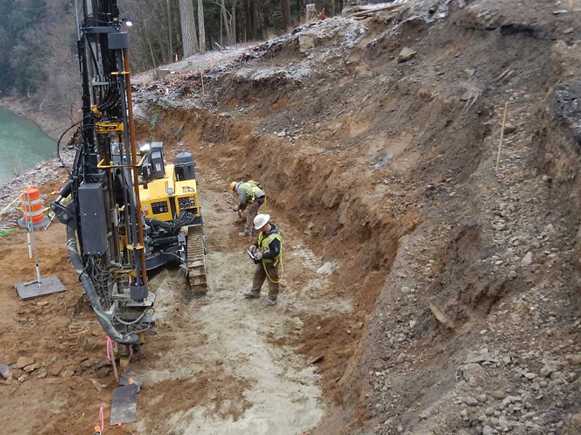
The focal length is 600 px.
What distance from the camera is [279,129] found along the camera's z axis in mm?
16174

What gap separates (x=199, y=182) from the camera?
53.2 feet

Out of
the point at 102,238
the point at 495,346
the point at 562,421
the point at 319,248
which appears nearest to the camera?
the point at 562,421

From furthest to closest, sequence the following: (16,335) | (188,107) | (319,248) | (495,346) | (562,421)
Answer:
(188,107) > (319,248) > (16,335) > (495,346) > (562,421)

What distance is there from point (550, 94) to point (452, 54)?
5147 mm

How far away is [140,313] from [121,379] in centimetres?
87

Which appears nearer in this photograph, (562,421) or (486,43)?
(562,421)

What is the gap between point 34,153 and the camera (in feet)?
122

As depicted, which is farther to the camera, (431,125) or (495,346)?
(431,125)

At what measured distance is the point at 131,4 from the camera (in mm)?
35604

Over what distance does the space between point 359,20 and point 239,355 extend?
13.3 meters

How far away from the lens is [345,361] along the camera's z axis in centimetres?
761

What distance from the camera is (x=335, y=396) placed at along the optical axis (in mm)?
6958

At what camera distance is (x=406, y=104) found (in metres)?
12.9

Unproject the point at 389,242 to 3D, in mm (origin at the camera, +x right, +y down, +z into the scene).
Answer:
(1466, 375, 9369)

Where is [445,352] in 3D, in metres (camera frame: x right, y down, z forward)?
(1.47, 1.30, 6.02)

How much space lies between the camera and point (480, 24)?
13006 mm

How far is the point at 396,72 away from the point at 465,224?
782 centimetres

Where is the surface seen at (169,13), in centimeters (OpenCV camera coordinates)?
(-644, -1084, 3145)

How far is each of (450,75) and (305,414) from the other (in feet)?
27.0

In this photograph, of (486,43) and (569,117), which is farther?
(486,43)

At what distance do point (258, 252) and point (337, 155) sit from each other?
4.78m

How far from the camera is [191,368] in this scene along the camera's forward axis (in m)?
7.79
